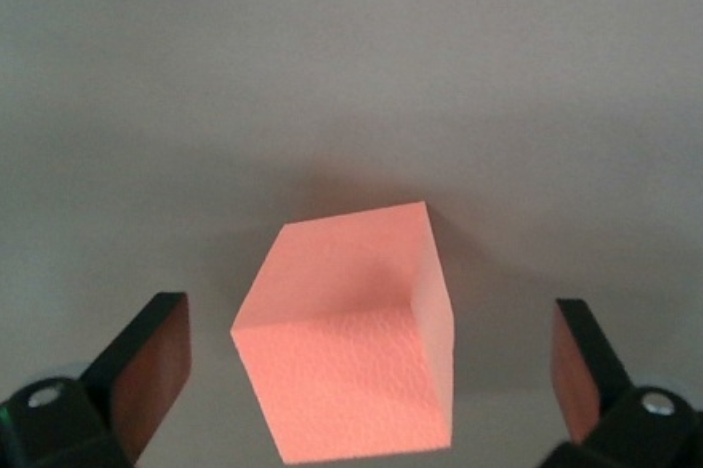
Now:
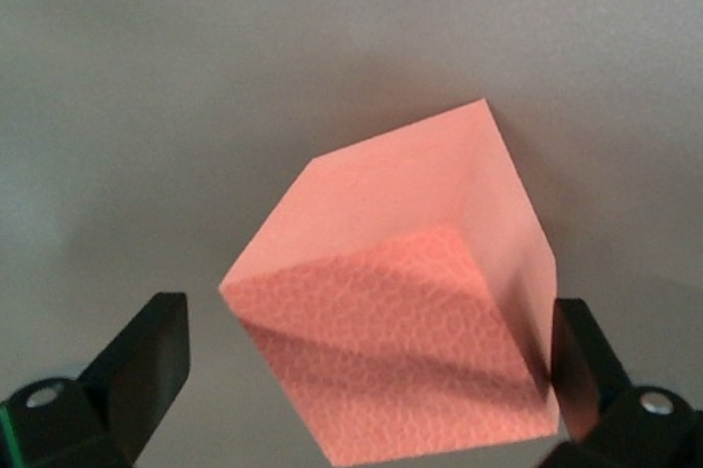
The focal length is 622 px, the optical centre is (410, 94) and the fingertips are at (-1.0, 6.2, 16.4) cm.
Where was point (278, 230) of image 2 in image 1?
[270, 287]
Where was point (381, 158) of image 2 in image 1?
[346, 239]
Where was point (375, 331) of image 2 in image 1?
[342, 372]
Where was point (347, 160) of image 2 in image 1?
[317, 233]
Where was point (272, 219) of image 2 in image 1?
[262, 275]
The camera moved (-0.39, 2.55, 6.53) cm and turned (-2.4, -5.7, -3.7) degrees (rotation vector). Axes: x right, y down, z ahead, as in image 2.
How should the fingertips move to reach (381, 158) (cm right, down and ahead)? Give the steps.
Match in image 1: (346, 239)
Lens distortion: small
Without the rotation = (346, 239) rotated by (2.4, 5.7, 3.7) degrees = (400, 209)
Disparity in y = 209 - 158 = 51 px
Pixels from centre = 209 - 94 = 115 px
Depth = (focal length * move down - pixels from centre * move ahead) / disparity = (622 * 2.55 - 115 * 6.53) / 51 = (1586.1 - 750.95) / 51 = 835.15 / 51 = 16.4 cm
Right of the camera = (x - centre x) * depth / focal length = (381 - 410) * 16.4 / 622 = -0.8 cm
Down from the camera = (y - centre y) * depth / focal length = (158 - 94) * 16.4 / 622 = 1.7 cm
Offset = (right, down, depth) - fingertips = (-0.8, 1.7, 16.4) - (-1.0, 6.2, 16.4) = (0.2, -4.5, 0.0) cm
Between the fingers? no
